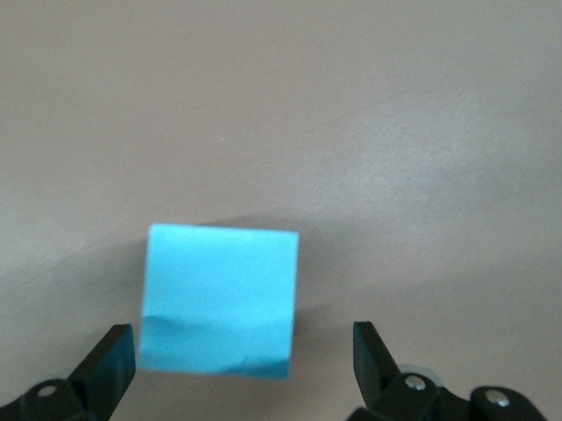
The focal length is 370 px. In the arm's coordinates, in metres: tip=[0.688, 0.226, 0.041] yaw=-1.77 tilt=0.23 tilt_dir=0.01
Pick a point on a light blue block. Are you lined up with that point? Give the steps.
Light blue block: pixel (219, 302)
Where the gripper would land: (244, 328)
Gap right in the image ≈ -0.009 m
Gap up in the image ≈ 0.014 m
Image right, in the arm's axes = (cos(yaw), sin(yaw)) = (cos(-1.77), sin(-1.77)) = (-0.198, -0.980)
Image up, in the arm's axes = (-sin(yaw), cos(yaw)) = (0.980, -0.198)
Move = gap right × image right + gap up × image up = -0.009 × (-0.198, -0.980) + 0.014 × (0.980, -0.198) = (0.016, 0.006) m
Target = tip + move = (0.688, 0.226) + (0.016, 0.006) = (0.704, 0.232) m
Length of the move = √(0.016² + 0.006²) = 0.017 m
Lined up (within 0.02 m)? 0.017 < 0.02, so yes
